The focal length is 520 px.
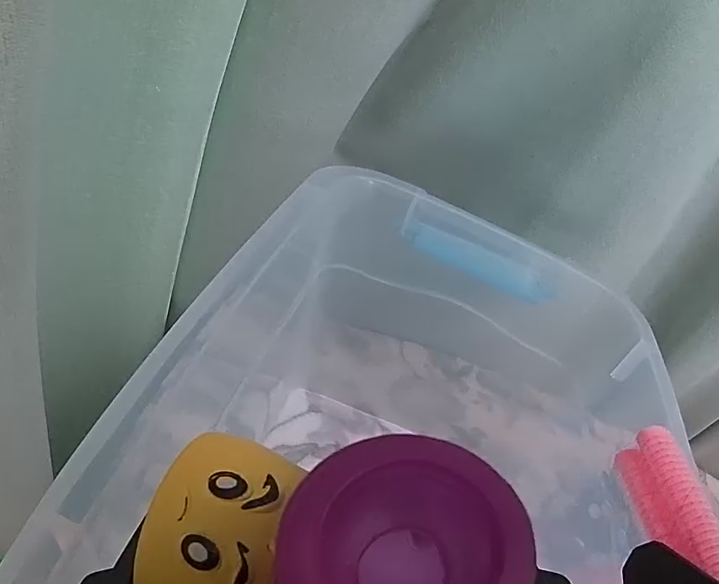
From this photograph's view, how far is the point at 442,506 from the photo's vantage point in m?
0.082

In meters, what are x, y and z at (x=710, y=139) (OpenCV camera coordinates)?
(0.221, -0.108, 0.266)

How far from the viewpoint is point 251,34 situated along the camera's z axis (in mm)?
271

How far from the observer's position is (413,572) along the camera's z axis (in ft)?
0.249

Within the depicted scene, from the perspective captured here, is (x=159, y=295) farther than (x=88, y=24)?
Yes

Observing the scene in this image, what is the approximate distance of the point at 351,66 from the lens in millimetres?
289

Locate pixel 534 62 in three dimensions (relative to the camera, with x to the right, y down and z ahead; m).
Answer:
(0.103, -0.138, 0.273)

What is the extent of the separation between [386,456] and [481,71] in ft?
0.883

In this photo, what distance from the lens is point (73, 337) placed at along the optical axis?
11.16 inches

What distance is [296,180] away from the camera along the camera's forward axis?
335 millimetres

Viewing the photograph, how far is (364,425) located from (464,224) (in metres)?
0.159

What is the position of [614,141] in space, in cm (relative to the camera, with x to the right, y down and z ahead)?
(15.5, -9.8, 28.4)

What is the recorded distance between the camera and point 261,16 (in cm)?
26.6

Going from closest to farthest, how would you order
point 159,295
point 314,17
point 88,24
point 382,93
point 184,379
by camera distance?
point 184,379 < point 88,24 < point 314,17 < point 382,93 < point 159,295

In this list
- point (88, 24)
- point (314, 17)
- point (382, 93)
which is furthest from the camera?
point (382, 93)

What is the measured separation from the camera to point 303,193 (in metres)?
0.251

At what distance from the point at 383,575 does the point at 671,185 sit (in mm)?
319

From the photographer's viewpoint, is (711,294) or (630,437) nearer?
(630,437)

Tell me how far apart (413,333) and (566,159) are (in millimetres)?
151

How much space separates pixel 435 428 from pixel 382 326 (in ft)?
0.313

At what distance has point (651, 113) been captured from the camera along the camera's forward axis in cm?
26.6

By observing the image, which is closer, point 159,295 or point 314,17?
point 314,17
